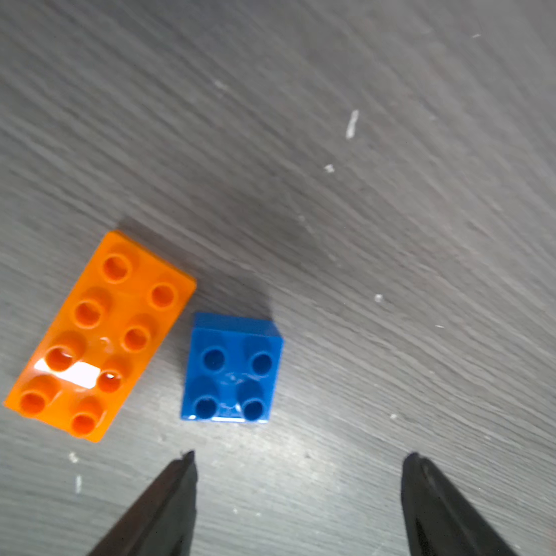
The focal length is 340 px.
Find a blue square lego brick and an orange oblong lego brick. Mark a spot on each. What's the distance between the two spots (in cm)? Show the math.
Blue square lego brick: pixel (236, 345), depth ≈ 11.4 cm
Orange oblong lego brick: pixel (126, 302), depth ≈ 11.0 cm
Difference across the image ≈ 3.8 cm
Depth difference = 11.4 − 11.0 = 0.4 cm
Straight-line distance = √(difference across the image² + depth difference²) = √(3.8² + 0.4²) = 3.8 cm
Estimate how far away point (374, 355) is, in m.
0.15
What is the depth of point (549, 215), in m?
0.16
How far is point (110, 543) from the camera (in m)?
0.06
